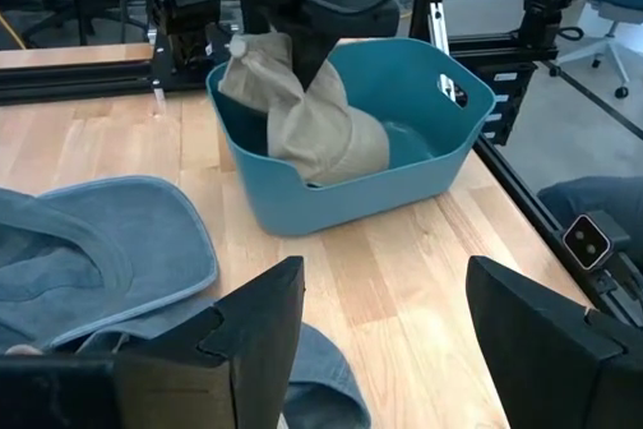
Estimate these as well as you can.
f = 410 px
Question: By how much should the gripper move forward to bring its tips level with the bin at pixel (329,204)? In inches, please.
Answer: approx. 11.6 inches

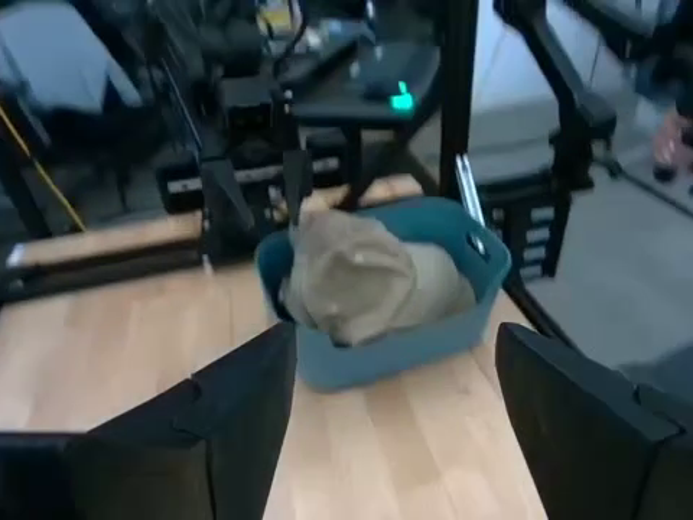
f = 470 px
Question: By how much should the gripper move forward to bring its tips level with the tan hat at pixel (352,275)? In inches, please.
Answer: approx. 15.6 inches

